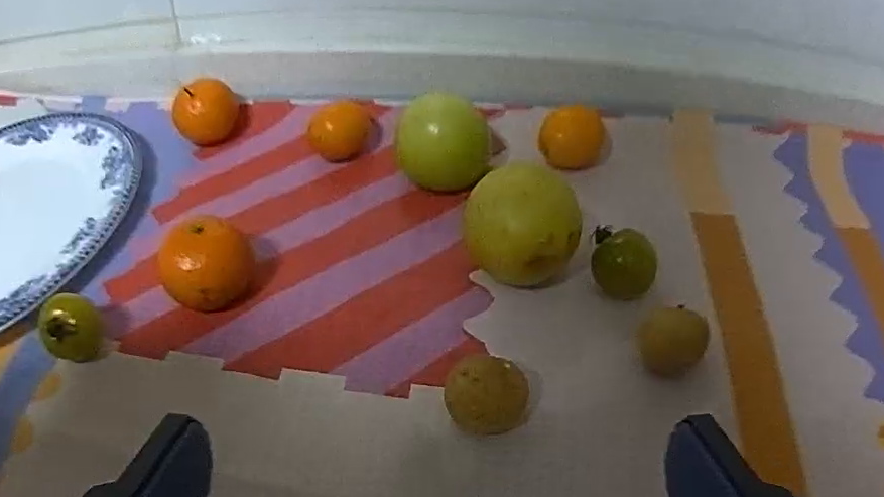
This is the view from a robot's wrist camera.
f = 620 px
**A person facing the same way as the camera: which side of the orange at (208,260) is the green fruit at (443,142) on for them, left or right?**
right

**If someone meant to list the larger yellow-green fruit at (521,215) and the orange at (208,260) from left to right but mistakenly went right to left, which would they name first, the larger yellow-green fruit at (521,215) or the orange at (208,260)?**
the larger yellow-green fruit

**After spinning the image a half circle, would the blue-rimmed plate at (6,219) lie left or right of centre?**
right

